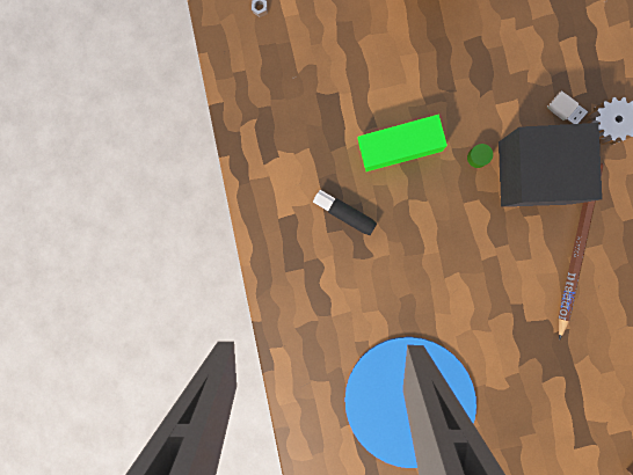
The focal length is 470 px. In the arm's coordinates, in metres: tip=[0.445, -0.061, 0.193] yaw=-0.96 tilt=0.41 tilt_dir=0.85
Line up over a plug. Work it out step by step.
Plug: at (346, 213)
Where the gripper would land: (357, 268)
Gap right in the picture ~ -0.010 m
Gap up in the picture ~ 0.045 m
Picture right, in the arm's axes = (cos(yaw), sin(yaw)) = (cos(-0.96), sin(-0.96)) = (0.574, -0.819)
Picture up, in the arm's axes = (-sin(yaw), cos(yaw)) = (0.819, 0.574)
Move = gap right * picture right + gap up * picture up = -0.010 * (0.574, -0.819) + 0.045 * (0.819, 0.574) = (0.031, 0.034) m
Goal = tip + move = (0.445, -0.061) + (0.031, 0.034) = (0.476, -0.027) m
Length of the move = sqrt(0.031**2 + 0.034**2) = 0.046 m
Lined up already (within 0.02 m)? 0.046 >= 0.02, so no
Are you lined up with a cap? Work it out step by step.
Cap: at (480, 155)
Where the gripper would land: (357, 268)
Gap right in the picture ~ 0.094 m
Gap up in the picture ~ 0.093 m
Picture right, in the arm's axes = (cos(yaw), sin(yaw)) = (cos(-0.96), sin(-0.96)) = (0.574, -0.819)
Picture up, in the arm's axes = (-sin(yaw), cos(yaw)) = (0.819, 0.574)
Move = gap right * picture right + gap up * picture up = 0.094 * (0.574, -0.819) + 0.093 * (0.819, 0.574) = (0.130, -0.024) m
Goal = tip + move = (0.445, -0.061) + (0.130, -0.024) = (0.575, -0.085) m
Length of the move = sqrt(0.130**2 + (-0.024)**2) = 0.132 m
Lined up (within 0.02 m)? 0.132 >= 0.02, so no
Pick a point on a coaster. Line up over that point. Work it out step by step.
Coaster: at (385, 400)
Where the gripper would land: (357, 268)
Gap right in the picture ~ 0.025 m
Gap up in the picture ~ -0.105 m
Picture right, in the arm's axes = (cos(yaw), sin(yaw)) = (cos(-0.96), sin(-0.96)) = (0.574, -0.819)
Picture up, in the arm's axes = (-sin(yaw), cos(yaw)) = (0.819, 0.574)
Move = gap right * picture right + gap up * picture up = 0.025 * (0.574, -0.819) + (-0.105) * (0.819, 0.574) = (-0.072, -0.081) m
Goal = tip + move = (0.445, -0.061) + (-0.072, -0.081) = (0.373, -0.142) m
Length of the move = sqrt((-0.072)**2 + (-0.081)**2) = 0.108 m
Lined up already (within 0.02 m)? 0.108 >= 0.02, so no
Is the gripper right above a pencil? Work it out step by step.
Pencil: at (575, 264)
Where the gripper would land: (357, 268)
Gap right in the picture ~ 0.169 m
Gap up in the picture ~ 0.008 m
Picture right, in the arm's axes = (cos(yaw), sin(yaw)) = (cos(-0.96), sin(-0.96)) = (0.574, -0.819)
Picture up, in the arm's axes = (-sin(yaw), cos(yaw)) = (0.819, 0.574)
Move = gap right * picture right + gap up * picture up = 0.169 * (0.574, -0.819) + 0.008 * (0.819, 0.574) = (0.104, -0.134) m
Goal = tip + move = (0.445, -0.061) + (0.104, -0.134) = (0.549, -0.195) m
Length of the move = sqrt(0.104**2 + (-0.134)**2) = 0.170 m
Lined up (within 0.02 m)? 0.170 >= 0.02, so no
